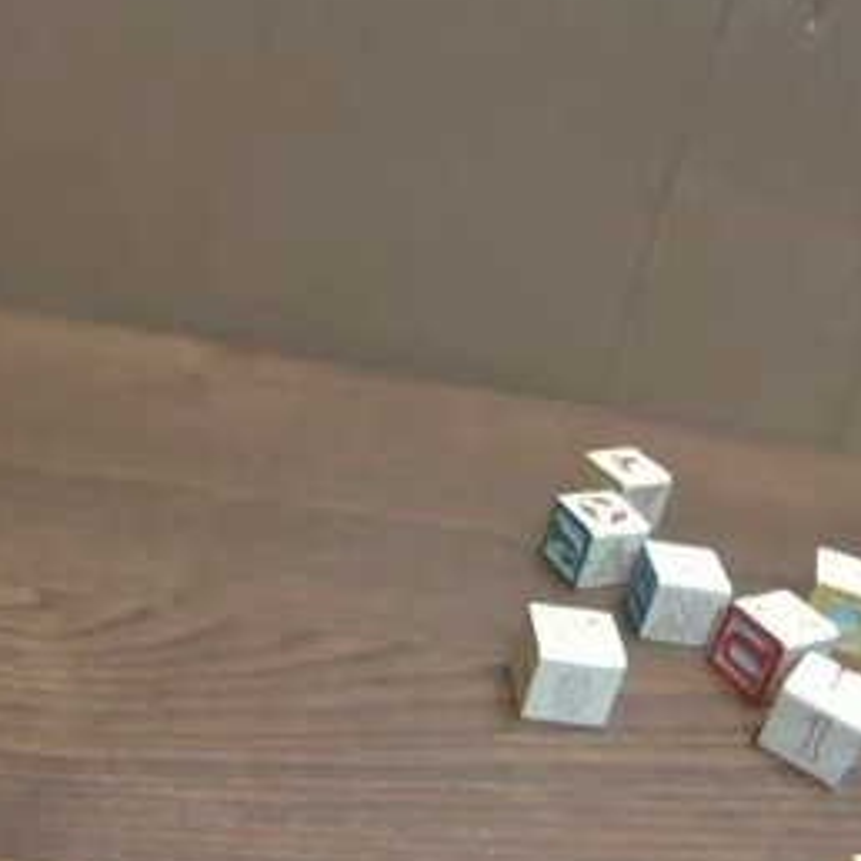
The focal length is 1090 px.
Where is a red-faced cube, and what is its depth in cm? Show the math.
Pixel: (775, 625)
Edge pixels: (729, 678), (803, 605)
Apparent size = sqrt((803 - 729)**2 + (678 - 605)**2) = 104 px
Real size ~ 3.9 cm
Depth = focal length * real size / apparent size = 1090 * 3.9 / 104 = 40.9 cm
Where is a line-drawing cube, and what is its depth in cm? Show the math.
Pixel: (679, 582)
Edge pixels: (669, 643), (685, 548)
Apparent size = sqrt((685 - 669)**2 + (643 - 548)**2) = 96 px
Real size ~ 3.8 cm
Depth = focal length * real size / apparent size = 1090 * 3.8 / 96 = 43.1 cm
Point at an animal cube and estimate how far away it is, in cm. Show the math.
Pixel: (568, 659)
Edge pixels: (561, 723), (576, 607)
Apparent size = sqrt((576 - 561)**2 + (723 - 607)**2) = 117 px
Real size ~ 4.0 cm
Depth = focal length * real size / apparent size = 1090 * 4.0 / 117 = 37.3 cm
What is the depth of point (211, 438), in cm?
50.8
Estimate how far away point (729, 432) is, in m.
0.638
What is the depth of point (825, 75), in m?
0.538
